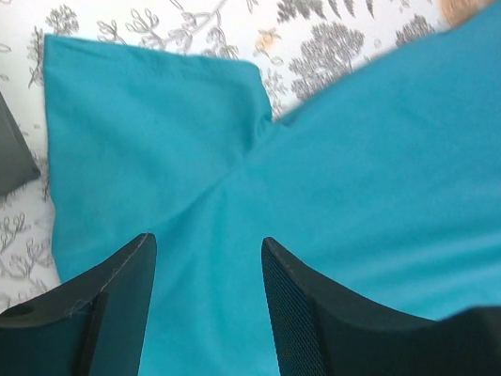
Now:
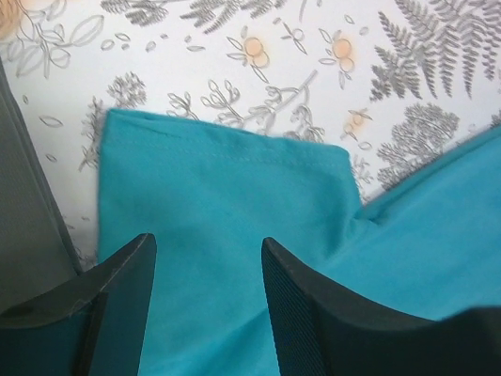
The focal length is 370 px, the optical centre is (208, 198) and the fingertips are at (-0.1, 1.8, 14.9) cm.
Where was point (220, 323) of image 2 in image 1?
[156, 211]
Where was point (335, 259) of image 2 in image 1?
[252, 157]
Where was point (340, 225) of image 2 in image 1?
[252, 125]
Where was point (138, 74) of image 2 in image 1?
[70, 6]
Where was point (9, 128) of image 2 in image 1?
out of view
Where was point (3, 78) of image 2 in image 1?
out of view
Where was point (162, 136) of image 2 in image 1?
[95, 57]
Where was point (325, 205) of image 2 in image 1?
[239, 111]
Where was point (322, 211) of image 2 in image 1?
[238, 117]
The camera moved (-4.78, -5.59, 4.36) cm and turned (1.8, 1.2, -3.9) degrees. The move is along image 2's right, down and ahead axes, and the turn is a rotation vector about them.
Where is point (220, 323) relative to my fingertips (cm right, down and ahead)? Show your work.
Same point in image 1: (156, 211)
Lens distortion: small
Corrected for the turn = (156, 211) rotated by (-1.8, -1.2, 3.9) degrees = (147, 219)
Shift in y = 219 - 323 = -104 px
Pixels from centre = 219 - 198 = 21 px
Depth = (focal length * move down - pixels from centre * move ahead) / shift = (370 * (-5.59) - 21 * 4.36) / (-104) = (-2068.3 - 91.56) / (-104) = -2159.86 / (-104) = 20.8 cm
Right of the camera = (x - centre x) * depth / focal length = (220 - 208) * 20.8 / 370 = 0.7 cm
Down from the camera = (y - centre y) * depth / focal length = (323 - 198) * 20.8 / 370 = 7.0 cm
Offset = (right, down, depth) - fingertips = (0.7, 7.0, 20.8) - (-0.1, 1.8, 14.9) = (0.8, 5.2, 5.9) cm
Between the fingers? no
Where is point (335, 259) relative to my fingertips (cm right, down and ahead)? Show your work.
Same point in image 1: (252, 157)
Lens distortion: small
Corrected for the turn = (252, 157) rotated by (-1.8, -1.2, 3.9) degrees = (246, 172)
Shift in x = 246 - 335 = -89 px
Pixels from centre = 246 - 208 = 38 px
Depth = (focal length * move right - pixels from centre * move ahead) / shift = (370 * (-4.78) - 38 * 4.36) / (-89) = (-1768.6 - 165.68) / (-89) = -1934.28 / (-89) = 21.7 cm
Right of the camera = (x - centre x) * depth / focal length = (335 - 208) * 21.7 / 370 = 7.4 cm
Down from the camera = (y - centre y) * depth / focal length = (259 - 198) * 21.7 / 370 = 3.6 cm
Offset = (right, down, depth) - fingertips = (7.4, 3.6, 21.7) - (-0.1, 1.8, 14.9) = (7.5, 1.8, 6.8) cm
Between the fingers? no
